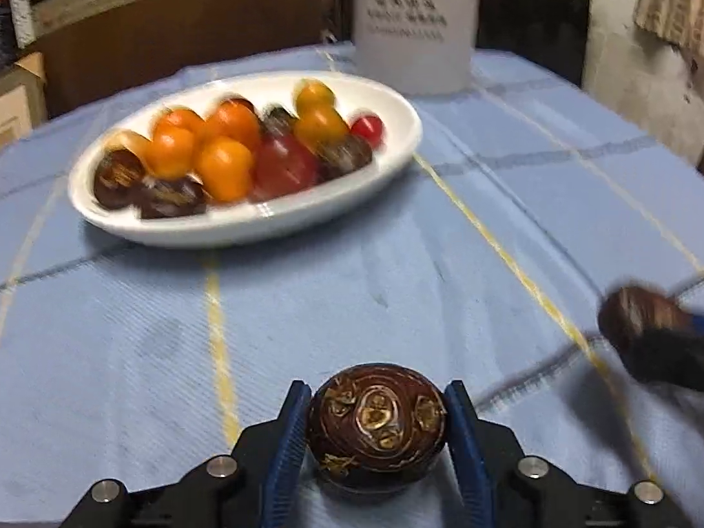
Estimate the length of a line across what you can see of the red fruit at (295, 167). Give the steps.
Real size ≈ 3.5 cm
Edge pixels: (254, 167), (318, 167)
Size in pixels = 318 - 254 = 64 px
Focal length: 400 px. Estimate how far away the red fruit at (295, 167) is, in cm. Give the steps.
Depth = focal length × real size / size in pixels = 400 × 3.5 / 64 = 21.9 cm
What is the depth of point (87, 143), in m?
0.335
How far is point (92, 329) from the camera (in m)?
0.169
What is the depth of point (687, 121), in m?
0.999
